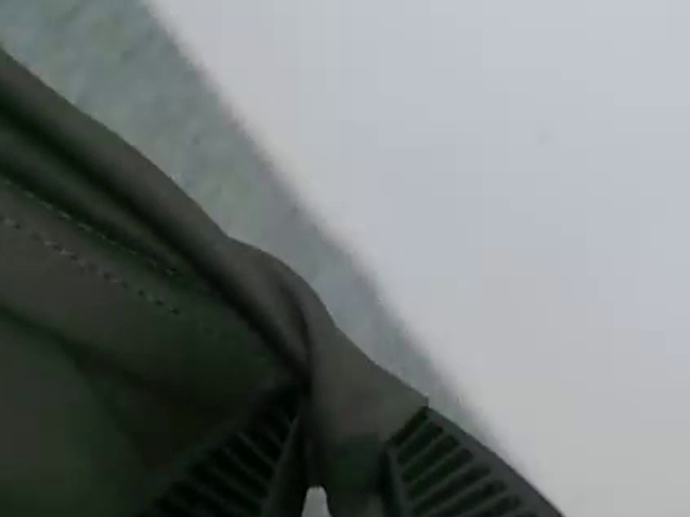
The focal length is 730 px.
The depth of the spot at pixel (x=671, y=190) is 0.348 meters.
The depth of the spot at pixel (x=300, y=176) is 0.393 meters.
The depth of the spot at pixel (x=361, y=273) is 0.408 meters.
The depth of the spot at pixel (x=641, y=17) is 0.312 meters.
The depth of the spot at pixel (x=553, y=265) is 0.395 meters.
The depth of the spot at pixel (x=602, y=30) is 0.321 meters.
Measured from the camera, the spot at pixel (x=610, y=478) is 0.454 meters away.
